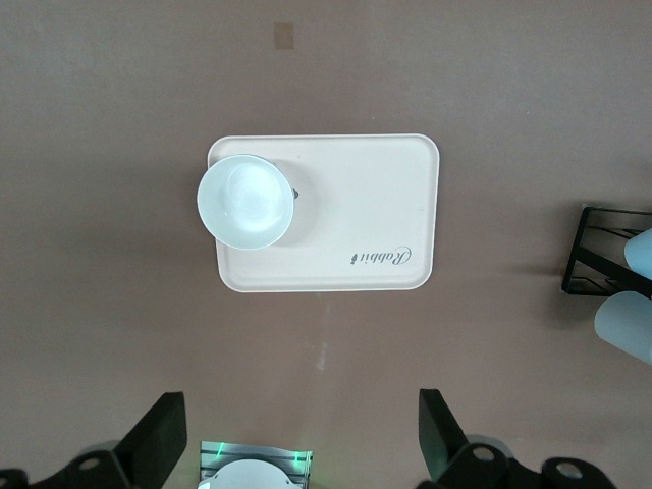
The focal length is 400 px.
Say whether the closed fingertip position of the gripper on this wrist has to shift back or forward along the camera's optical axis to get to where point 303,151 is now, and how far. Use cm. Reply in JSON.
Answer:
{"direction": "forward", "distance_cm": 36.1}

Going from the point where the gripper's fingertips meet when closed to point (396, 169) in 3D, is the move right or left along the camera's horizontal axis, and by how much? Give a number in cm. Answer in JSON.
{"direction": "right", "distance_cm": 10.2}

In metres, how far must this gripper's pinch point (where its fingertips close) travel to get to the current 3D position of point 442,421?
0.062

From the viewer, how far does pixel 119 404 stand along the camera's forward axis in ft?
2.126

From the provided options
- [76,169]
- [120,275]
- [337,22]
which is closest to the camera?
[337,22]

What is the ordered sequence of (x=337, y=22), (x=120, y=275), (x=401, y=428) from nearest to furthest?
(x=337, y=22), (x=120, y=275), (x=401, y=428)

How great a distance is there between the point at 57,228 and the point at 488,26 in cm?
63.5

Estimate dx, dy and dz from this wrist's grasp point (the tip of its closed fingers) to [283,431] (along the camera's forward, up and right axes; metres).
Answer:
(0.504, -0.248, -0.067)

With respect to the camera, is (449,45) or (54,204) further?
(54,204)

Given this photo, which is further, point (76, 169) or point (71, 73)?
point (76, 169)

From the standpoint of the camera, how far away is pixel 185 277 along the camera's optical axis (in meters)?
0.580

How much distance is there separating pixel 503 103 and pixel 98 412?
780mm

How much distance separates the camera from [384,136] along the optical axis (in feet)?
1.700

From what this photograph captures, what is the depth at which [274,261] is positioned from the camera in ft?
1.879

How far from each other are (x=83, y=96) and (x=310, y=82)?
292 mm

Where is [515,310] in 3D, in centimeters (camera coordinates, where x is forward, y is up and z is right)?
(60.3, -9.4, 28.7)

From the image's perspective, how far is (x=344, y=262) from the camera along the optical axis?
0.574 m

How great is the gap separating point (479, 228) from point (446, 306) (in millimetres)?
127

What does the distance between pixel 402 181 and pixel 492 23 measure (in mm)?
219

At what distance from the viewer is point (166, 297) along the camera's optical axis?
590 millimetres

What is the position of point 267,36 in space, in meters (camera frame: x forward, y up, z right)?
(0.484, 0.262, -0.076)

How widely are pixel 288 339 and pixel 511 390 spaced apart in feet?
1.239

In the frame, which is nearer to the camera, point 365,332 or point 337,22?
point 337,22

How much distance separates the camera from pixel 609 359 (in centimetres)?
63.1

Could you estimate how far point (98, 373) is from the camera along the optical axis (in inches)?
24.78

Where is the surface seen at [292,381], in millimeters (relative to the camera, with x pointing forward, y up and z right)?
(638, -214, -59)

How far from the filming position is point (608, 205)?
21.77 inches
